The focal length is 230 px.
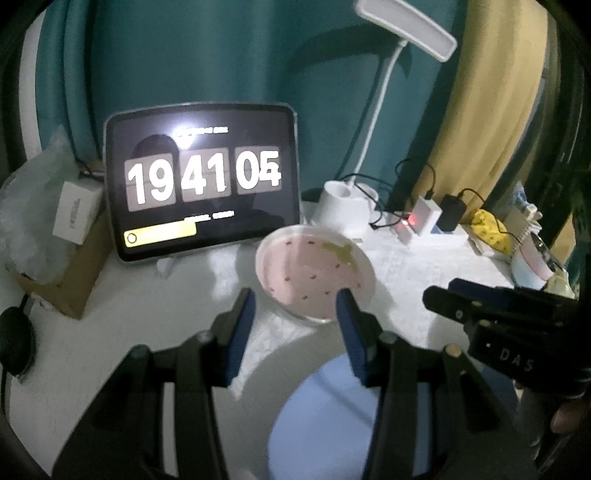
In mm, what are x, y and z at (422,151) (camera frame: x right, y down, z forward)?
(252, -170, 370)

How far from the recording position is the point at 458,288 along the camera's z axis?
148 millimetres

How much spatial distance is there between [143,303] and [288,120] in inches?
11.19

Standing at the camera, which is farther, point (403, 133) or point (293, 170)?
point (403, 133)

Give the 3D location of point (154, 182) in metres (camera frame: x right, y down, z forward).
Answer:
(-0.154, -0.062, 0.213)

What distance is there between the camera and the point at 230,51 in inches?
8.54

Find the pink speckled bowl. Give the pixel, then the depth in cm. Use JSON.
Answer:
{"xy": [314, 271], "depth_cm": 27.0}

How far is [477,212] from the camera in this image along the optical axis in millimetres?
396

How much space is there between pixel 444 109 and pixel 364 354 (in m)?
0.453

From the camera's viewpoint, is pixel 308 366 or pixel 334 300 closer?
pixel 308 366

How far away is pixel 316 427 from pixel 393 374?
5.27 inches

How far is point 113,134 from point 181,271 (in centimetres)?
18.3

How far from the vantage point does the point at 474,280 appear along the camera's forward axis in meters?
0.315

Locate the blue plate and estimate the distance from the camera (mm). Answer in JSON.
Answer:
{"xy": [325, 417], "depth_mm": 141}

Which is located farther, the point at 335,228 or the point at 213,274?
the point at 335,228

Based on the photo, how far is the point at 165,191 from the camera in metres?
0.221

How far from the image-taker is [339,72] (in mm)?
235

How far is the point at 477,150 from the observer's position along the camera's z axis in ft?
0.963

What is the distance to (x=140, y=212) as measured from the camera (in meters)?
0.211
